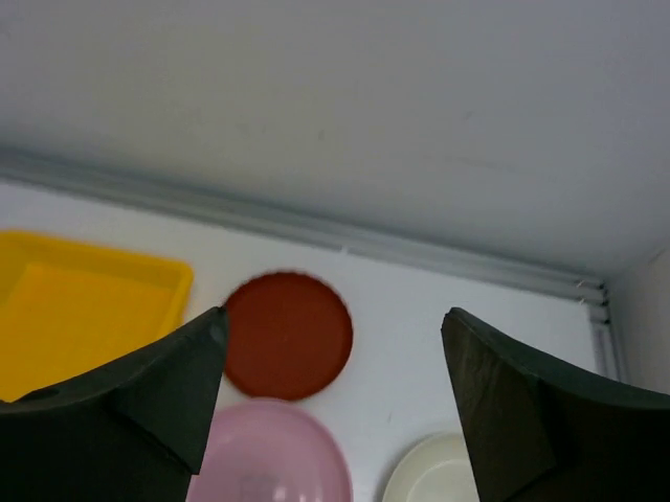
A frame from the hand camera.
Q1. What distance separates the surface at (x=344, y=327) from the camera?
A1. About 0.535 m from the camera.

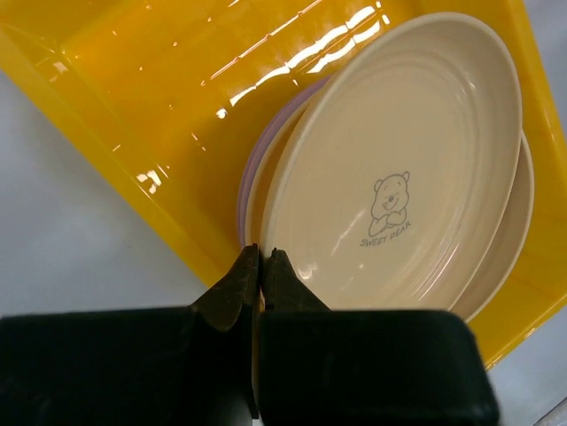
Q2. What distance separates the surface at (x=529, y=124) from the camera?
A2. About 0.235 m from the camera.

